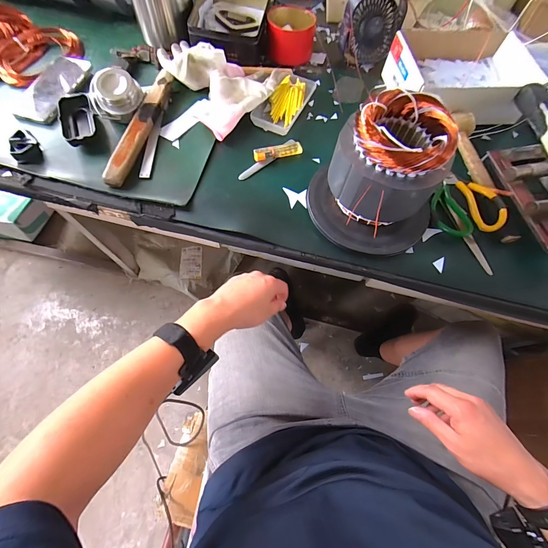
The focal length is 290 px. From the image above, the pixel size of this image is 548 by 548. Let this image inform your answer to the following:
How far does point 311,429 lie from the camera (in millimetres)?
421

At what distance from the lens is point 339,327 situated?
1.161m

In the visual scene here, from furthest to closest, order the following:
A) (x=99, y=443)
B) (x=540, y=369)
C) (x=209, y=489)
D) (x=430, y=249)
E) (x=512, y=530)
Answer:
(x=540, y=369)
(x=430, y=249)
(x=209, y=489)
(x=512, y=530)
(x=99, y=443)

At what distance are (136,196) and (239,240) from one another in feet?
0.601

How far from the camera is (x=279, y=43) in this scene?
0.622 metres

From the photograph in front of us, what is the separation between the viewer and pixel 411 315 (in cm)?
119.5

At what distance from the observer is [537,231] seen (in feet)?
1.485

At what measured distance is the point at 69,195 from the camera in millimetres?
474

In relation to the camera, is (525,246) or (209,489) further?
(525,246)

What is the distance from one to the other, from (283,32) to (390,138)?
0.453m

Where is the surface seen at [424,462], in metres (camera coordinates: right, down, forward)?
(0.218, 0.272, 0.415)

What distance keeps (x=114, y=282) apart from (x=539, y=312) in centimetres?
133.0

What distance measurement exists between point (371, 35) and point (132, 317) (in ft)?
3.891

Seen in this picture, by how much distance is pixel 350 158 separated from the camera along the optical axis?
0.386m

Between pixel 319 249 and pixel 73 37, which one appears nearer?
pixel 319 249

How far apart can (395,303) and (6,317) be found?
1.562 meters

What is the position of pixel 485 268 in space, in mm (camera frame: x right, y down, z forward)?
(330, -8, 451)

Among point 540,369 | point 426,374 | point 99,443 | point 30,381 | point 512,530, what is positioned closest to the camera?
point 99,443

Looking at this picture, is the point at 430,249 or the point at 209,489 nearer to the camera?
the point at 209,489

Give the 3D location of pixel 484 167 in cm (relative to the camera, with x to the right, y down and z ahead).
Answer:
(37.0, -18.6, 51.1)

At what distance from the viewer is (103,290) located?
121.6cm

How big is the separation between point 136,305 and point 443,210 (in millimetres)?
1140

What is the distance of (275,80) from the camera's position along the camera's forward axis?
22.05 inches
